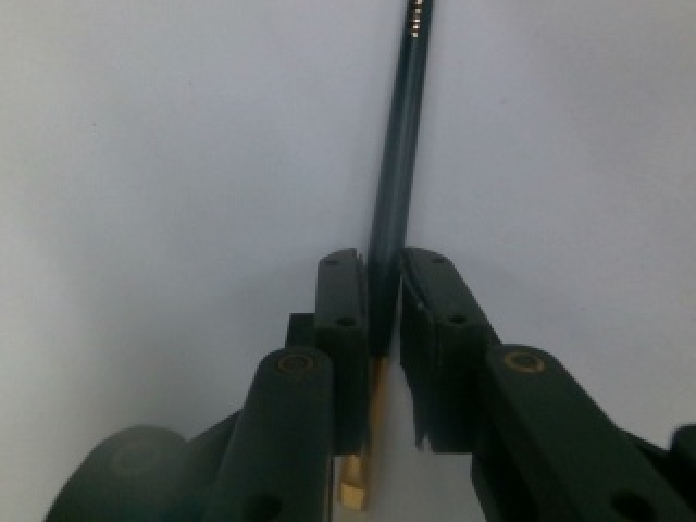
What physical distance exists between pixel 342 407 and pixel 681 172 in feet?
0.312

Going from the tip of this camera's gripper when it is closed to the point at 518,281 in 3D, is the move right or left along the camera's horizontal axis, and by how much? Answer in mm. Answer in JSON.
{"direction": "right", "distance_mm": 33}

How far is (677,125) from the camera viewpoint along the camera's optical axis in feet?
0.358

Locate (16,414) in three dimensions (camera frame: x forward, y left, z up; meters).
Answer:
(0.118, 0.085, -0.039)

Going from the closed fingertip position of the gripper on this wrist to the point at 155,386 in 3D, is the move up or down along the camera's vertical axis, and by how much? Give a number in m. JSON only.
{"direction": "down", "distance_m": 0.025}

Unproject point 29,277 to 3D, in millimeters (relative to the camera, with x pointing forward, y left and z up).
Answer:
(117, 81, -4)

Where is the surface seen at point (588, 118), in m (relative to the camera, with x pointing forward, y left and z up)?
(0.110, -0.056, 0.033)

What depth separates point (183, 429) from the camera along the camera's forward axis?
4.58 inches

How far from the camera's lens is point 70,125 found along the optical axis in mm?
116

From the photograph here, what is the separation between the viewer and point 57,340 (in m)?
0.117

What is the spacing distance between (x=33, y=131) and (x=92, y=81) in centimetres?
2.0

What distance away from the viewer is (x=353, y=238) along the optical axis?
0.352 ft

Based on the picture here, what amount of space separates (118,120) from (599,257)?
0.120m

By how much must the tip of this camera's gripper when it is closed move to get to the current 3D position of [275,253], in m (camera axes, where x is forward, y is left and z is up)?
(0.001, 0.024, 0.008)

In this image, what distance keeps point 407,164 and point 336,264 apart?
33 millimetres

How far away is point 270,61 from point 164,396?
8.6 centimetres

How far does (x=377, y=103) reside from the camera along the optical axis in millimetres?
112

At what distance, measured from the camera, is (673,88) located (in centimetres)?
10.9

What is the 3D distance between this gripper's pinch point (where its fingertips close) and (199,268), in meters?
0.043

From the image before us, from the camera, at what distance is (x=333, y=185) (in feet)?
0.370

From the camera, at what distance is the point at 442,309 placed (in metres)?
0.076

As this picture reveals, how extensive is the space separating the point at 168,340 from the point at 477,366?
7.7 centimetres
